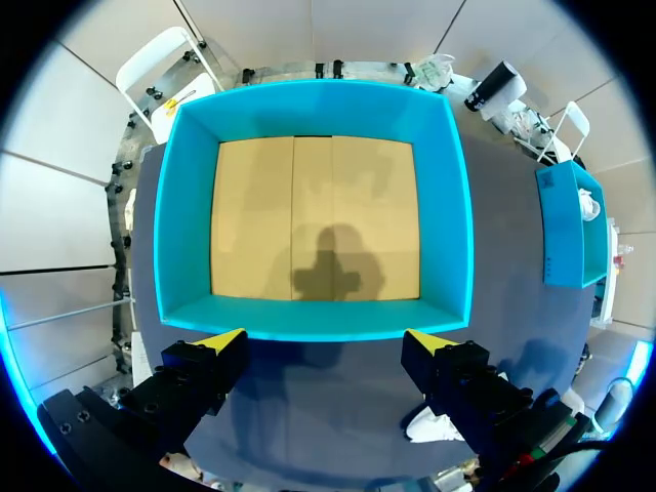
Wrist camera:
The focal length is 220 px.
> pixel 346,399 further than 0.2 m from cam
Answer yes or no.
Yes.
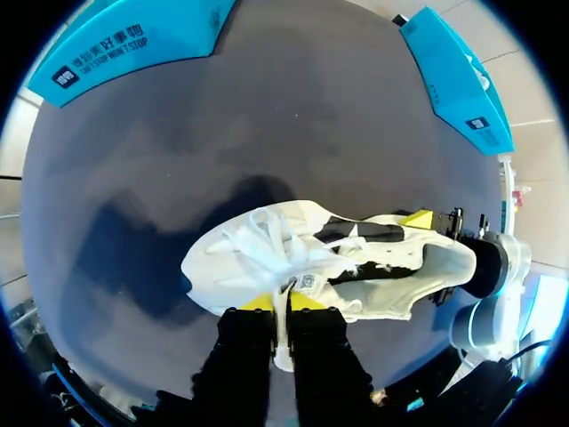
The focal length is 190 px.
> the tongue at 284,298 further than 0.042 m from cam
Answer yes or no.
Yes.
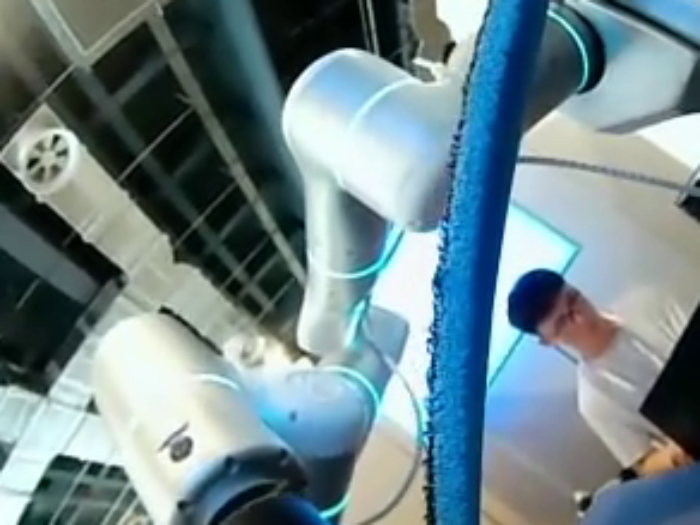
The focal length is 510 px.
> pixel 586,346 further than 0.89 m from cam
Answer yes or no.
Yes.
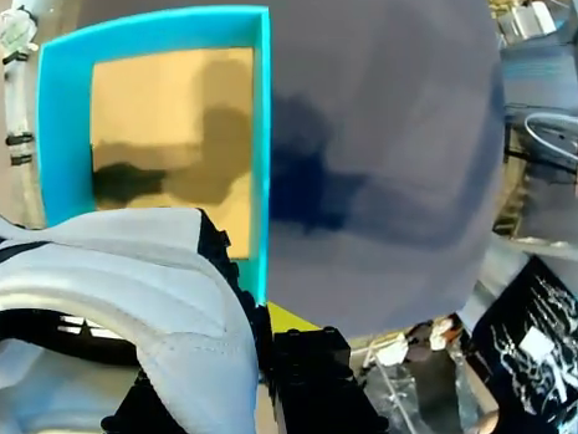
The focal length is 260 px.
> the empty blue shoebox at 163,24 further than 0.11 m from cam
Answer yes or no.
Yes.
